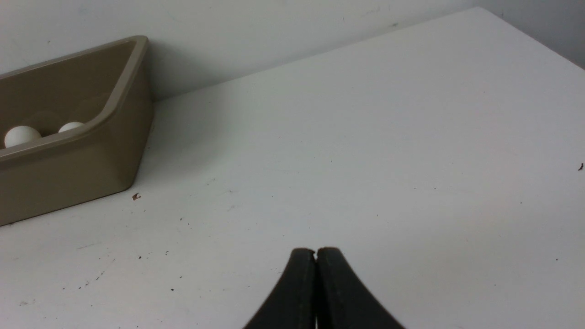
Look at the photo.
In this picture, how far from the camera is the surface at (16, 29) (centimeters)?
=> 49.9 cm
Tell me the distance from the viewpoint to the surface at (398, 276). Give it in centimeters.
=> 27.4 cm
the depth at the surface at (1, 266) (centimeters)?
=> 38.2 cm
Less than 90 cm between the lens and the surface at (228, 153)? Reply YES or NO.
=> YES
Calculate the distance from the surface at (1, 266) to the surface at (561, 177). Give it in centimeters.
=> 47.9 cm
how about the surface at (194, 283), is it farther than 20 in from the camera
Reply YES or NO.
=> NO
